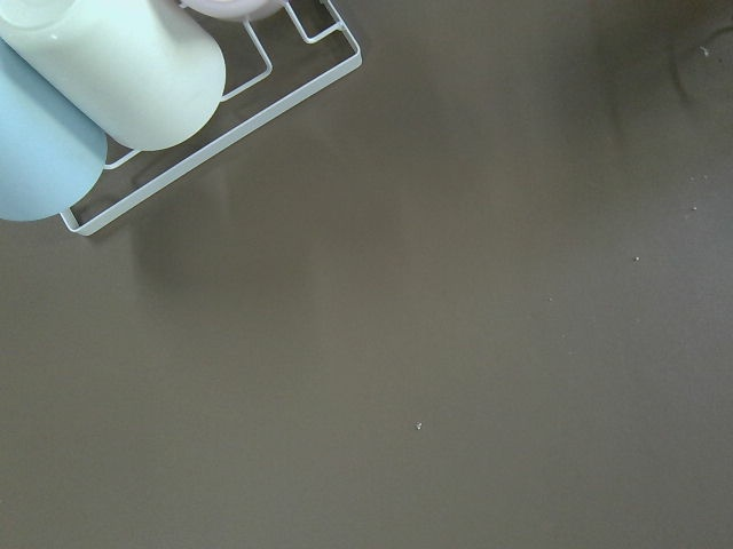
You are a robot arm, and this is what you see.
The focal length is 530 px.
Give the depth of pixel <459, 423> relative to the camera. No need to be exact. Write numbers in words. Thirty-three centimetres
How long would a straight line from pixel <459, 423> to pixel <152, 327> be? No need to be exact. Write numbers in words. Twenty-one centimetres
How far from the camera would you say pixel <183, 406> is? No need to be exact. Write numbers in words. Thirty-five centimetres
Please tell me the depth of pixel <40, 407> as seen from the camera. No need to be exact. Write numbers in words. Thirty-six centimetres
